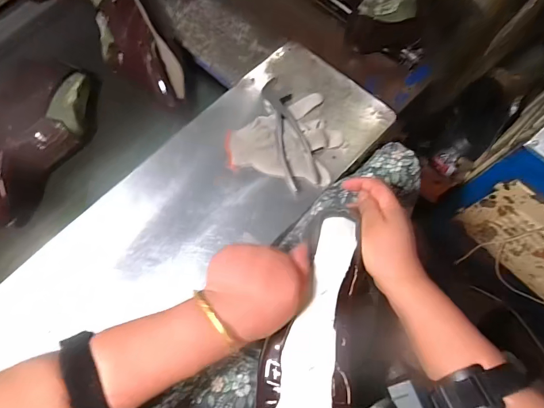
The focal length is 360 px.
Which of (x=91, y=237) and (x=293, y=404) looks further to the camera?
(x=91, y=237)

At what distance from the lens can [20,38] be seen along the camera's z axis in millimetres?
680

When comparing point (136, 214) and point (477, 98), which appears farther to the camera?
point (477, 98)

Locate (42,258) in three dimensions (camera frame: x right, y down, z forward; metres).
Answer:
(-0.313, 0.075, 0.490)

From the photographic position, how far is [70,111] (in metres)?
0.559

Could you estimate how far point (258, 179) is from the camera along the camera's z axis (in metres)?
0.523

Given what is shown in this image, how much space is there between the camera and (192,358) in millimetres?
293

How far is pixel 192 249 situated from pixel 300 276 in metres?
0.208

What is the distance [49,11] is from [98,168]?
35.2 centimetres

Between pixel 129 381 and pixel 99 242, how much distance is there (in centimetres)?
27.4

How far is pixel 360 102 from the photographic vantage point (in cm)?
54.7

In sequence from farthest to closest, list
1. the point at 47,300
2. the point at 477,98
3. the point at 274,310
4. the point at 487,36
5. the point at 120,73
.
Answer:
the point at 477,98 > the point at 120,73 > the point at 487,36 > the point at 47,300 > the point at 274,310

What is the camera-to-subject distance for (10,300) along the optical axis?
18.95 inches

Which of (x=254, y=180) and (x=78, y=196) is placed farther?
(x=78, y=196)

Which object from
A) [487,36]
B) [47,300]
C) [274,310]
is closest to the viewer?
[274,310]

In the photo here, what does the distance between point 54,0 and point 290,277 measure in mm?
725

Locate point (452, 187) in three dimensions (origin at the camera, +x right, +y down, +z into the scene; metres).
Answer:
(0.465, -0.042, 0.927)

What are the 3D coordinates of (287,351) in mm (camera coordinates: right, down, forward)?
(14, 138, 335)

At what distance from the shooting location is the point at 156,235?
501 mm

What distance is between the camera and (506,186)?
0.746 m

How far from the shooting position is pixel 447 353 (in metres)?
0.314

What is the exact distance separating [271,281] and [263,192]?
212 millimetres

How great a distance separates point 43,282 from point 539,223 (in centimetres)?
90.4
